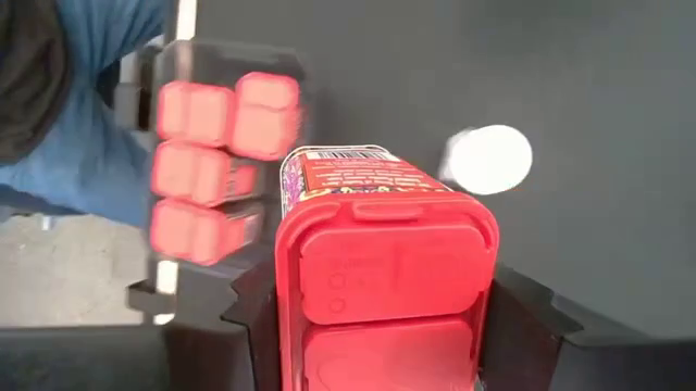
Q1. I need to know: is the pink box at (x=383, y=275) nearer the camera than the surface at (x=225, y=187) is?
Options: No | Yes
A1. Yes

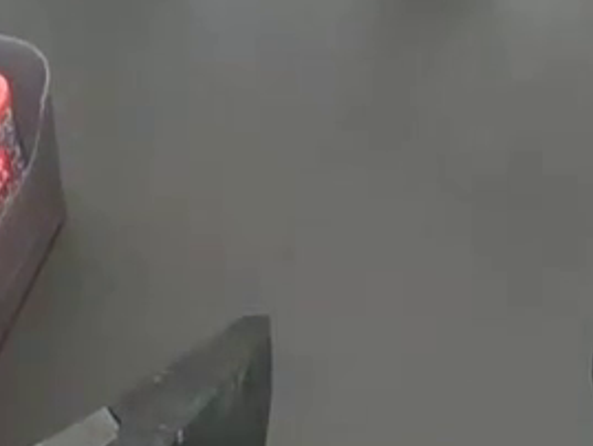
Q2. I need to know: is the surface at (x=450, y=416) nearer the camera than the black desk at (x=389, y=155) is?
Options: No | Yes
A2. Yes

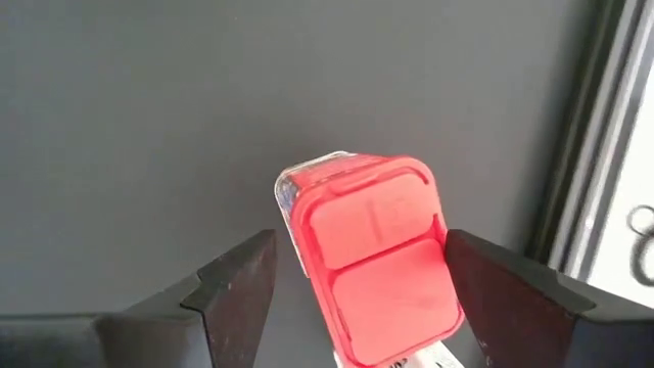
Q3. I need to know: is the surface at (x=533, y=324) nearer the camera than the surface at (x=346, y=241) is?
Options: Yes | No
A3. Yes

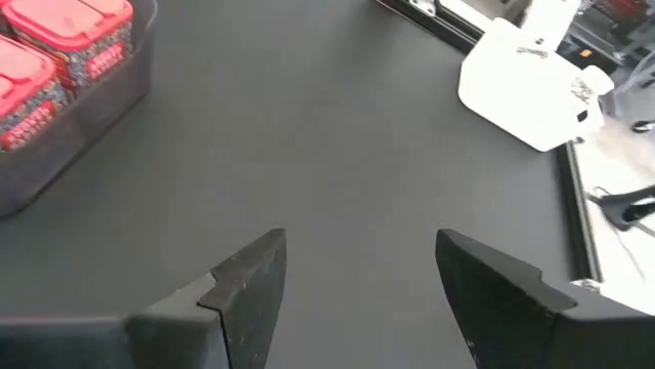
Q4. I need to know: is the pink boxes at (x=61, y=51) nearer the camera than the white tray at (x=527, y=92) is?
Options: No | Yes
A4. Yes

